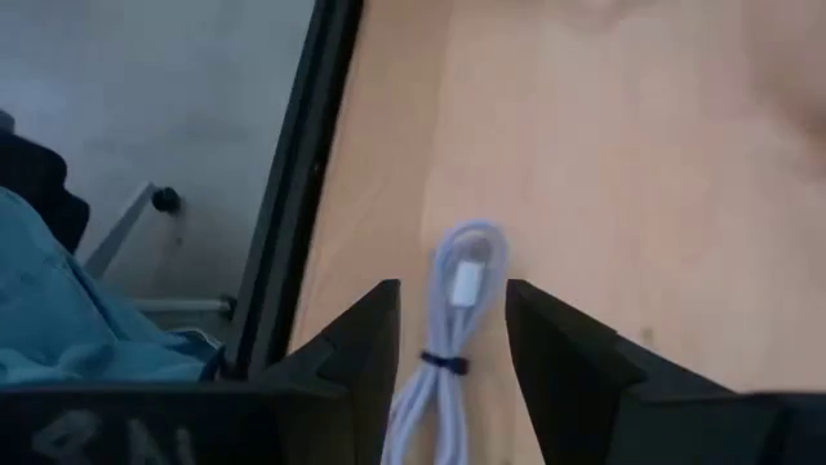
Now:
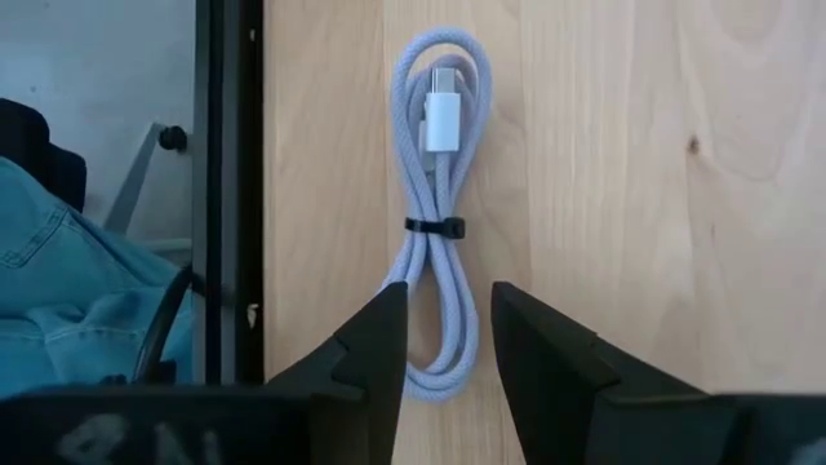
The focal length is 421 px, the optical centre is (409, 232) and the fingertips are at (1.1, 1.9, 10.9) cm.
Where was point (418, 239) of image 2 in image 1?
[429, 369]
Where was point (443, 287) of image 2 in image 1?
[443, 417]
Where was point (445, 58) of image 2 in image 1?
[474, 239]
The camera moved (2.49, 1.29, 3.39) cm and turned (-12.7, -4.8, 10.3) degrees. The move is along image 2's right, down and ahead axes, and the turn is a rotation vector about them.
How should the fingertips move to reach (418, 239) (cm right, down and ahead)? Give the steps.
Match in image 1: (429, 369)
Lens distortion: small
Corrected for the turn = (429, 369) rotated by (12.7, 4.8, -10.3) degrees = (478, 264)
Disparity in x = 478 − 418 = 60 px
Pixels from centre = 478 − 409 = 69 px
Depth = (focal length × move right − pixels from centre × move ahead) ÷ disparity = (421 × 2.49 − 69 × 3.39) ÷ 60 = (1048.29 − 233.91) ÷ 60 = 814.38 ÷ 60 = 13.6 cm
Right of the camera = (x − centre x) × depth ÷ focal length = (418 − 409) × 13.6 ÷ 421 = 0.3 cm
Down from the camera = (y − centre y) × depth ÷ focal length = (239 − 232) × 13.6 ÷ 421 = 0.2 cm
Offset = (right, down, depth) − fingertips = (0.3, 0.2, 13.6) − (1.1, 1.9, 10.9) = (-0.8, -1.7, 2.7) cm
Between the fingers? no
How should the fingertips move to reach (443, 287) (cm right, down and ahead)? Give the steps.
Match in image 1: (443, 417)
Lens distortion: small
Corrected for the turn = (443, 417) rotated by (12.7, 4.8, -10.3) degrees = (498, 305)
Disparity in x = 498 − 443 = 55 px
Pixels from centre = 498 − 409 = 89 px
Depth = (focal length × move right − pixels from centre × move ahead) ÷ disparity = (421 × 2.49 − 89 × 3.39) ÷ 55 = (1048.29 − 301.71) ÷ 55 = 746.58 ÷ 55 = 13.6 cm
Right of the camera = (x − centre x) × depth ÷ focal length = (443 − 409) × 13.6 ÷ 421 = 1.1 cm
Down from the camera = (y − centre y) × depth ÷ focal length = (287 − 232) × 13.6 ÷ 421 = 1.8 cm
Offset = (right, down, depth) − fingertips = (1.1, 1.8, 13.6) − (1.1, 1.9, 10.9) = (0.0, -0.1, 2.7) cm
Between the fingers? no
